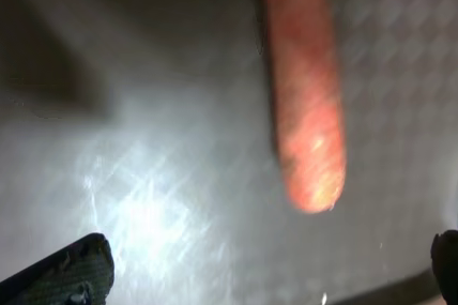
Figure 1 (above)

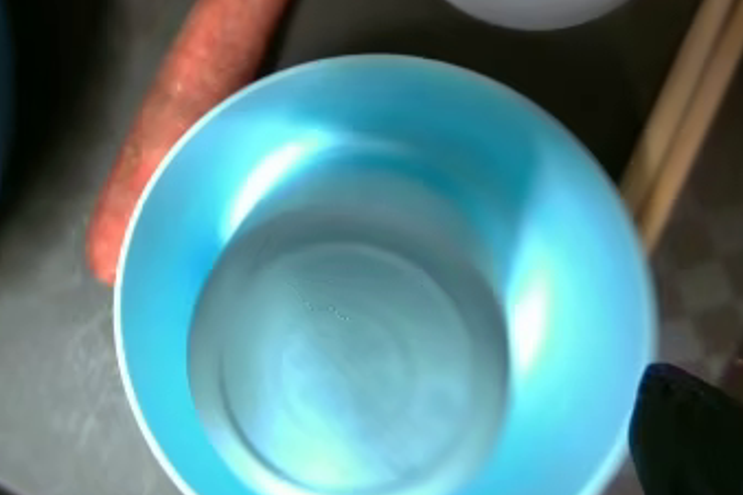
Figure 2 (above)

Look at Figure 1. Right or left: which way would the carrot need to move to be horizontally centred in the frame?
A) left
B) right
A
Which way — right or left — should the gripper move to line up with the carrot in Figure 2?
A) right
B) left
B
